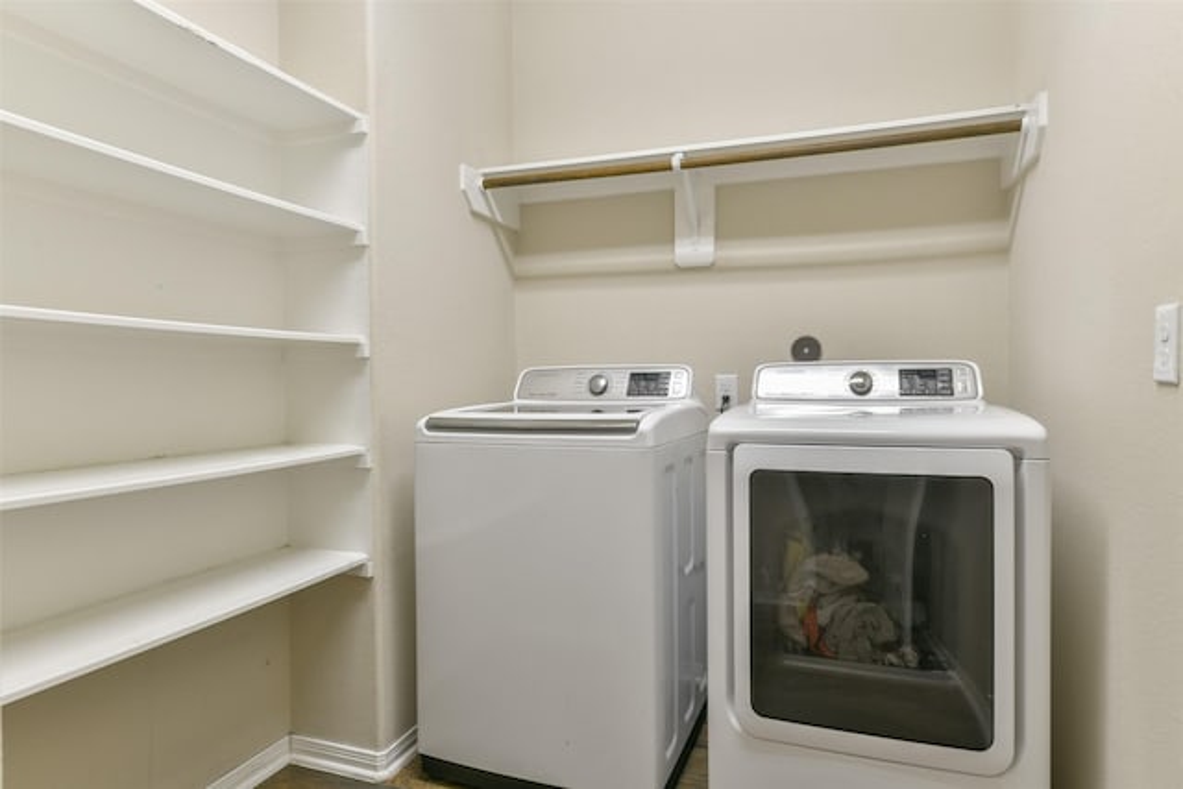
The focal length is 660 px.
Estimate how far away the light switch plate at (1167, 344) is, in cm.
98.0
